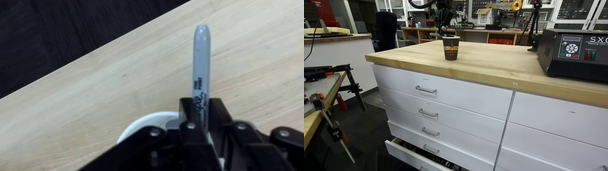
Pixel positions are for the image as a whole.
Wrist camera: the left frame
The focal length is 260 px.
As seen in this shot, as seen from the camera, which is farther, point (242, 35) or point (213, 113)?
point (242, 35)

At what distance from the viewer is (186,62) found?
0.286 metres

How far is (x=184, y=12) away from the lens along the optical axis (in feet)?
0.944

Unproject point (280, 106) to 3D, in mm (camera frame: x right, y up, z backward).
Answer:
(132, -22, -264)

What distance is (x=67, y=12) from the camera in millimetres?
1294

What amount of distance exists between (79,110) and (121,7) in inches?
39.30

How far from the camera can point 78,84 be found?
314mm

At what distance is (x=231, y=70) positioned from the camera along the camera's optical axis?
27.5cm

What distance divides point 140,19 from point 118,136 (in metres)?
0.975

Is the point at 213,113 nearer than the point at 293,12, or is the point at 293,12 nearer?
the point at 213,113

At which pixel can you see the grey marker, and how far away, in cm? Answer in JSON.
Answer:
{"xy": [201, 54], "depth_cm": 16.7}

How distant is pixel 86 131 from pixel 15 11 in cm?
130.9

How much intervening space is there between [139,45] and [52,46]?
1.133 meters

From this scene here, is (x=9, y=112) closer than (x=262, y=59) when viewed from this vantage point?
No

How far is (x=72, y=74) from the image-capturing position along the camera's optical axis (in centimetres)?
31.6

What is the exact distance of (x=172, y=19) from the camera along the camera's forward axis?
0.290 m

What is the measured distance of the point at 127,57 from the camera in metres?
0.301

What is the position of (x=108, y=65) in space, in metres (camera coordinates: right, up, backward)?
(-0.051, 0.024, -0.306)
